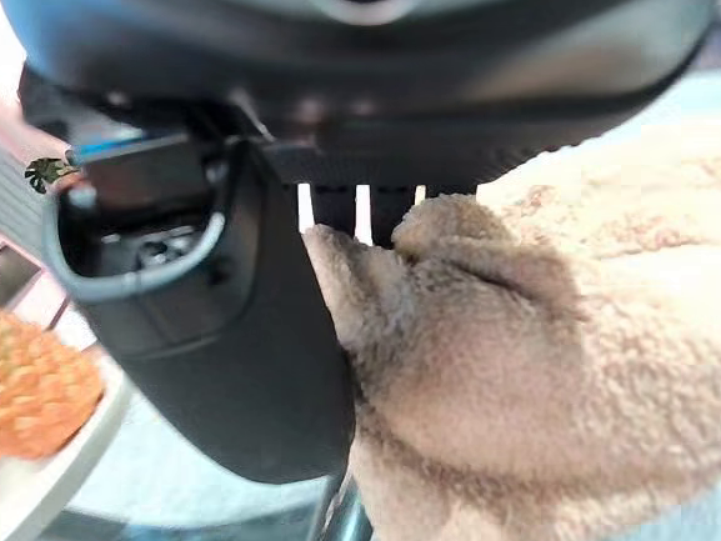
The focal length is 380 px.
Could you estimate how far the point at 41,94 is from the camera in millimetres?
49

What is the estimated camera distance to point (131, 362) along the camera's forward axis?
6.1 cm

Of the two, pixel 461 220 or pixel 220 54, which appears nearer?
pixel 220 54

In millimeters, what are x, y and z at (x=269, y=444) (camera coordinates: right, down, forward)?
(-19, 36, 78)

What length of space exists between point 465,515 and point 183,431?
6.2 centimetres

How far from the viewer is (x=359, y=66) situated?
4.7 centimetres

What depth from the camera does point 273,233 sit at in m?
0.062

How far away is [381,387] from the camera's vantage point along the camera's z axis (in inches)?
3.18

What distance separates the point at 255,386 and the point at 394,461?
0.123ft

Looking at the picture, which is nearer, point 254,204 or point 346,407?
point 254,204

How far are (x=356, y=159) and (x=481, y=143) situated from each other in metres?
0.022

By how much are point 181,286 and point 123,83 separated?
0.027 m

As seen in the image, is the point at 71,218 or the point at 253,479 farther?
the point at 253,479

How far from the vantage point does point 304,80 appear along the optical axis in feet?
0.160

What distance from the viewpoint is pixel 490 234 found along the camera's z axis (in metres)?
0.083

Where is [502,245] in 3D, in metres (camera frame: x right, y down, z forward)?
(0.029, -0.005, 0.078)

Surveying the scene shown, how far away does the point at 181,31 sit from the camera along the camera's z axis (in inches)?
1.69

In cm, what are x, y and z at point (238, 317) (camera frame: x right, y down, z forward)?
(-2.0, 0.8, 6.0)

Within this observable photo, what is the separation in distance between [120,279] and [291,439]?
0.151 feet

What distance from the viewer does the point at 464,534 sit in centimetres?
8.1

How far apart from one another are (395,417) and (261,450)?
0.029 m
